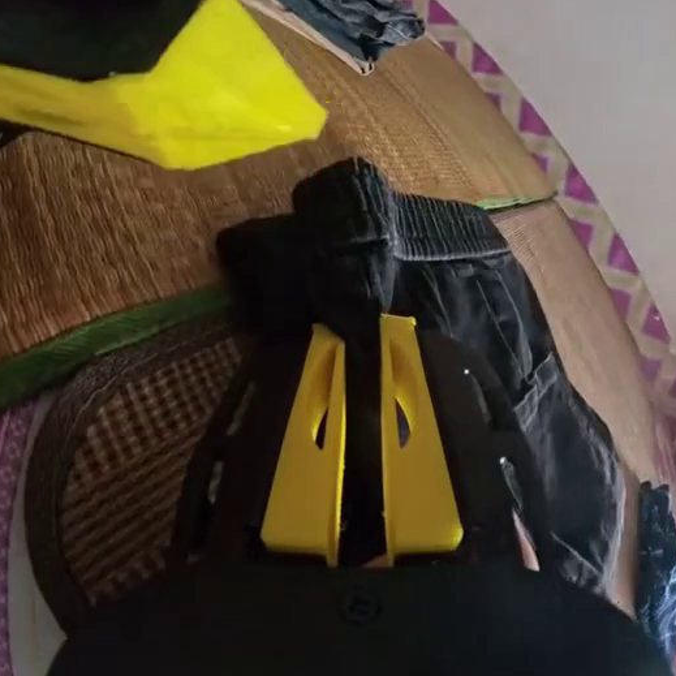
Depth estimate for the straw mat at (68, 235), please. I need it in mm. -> Roughly 230 mm
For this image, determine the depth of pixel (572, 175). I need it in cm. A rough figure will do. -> Roughly 253 cm
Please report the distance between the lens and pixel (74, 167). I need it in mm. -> Roughly 247 mm
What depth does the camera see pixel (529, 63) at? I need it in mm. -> Roughly 2336 mm
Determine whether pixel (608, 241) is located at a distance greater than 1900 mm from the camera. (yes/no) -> Yes
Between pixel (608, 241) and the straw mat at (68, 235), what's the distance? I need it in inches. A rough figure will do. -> Roughly 137 in
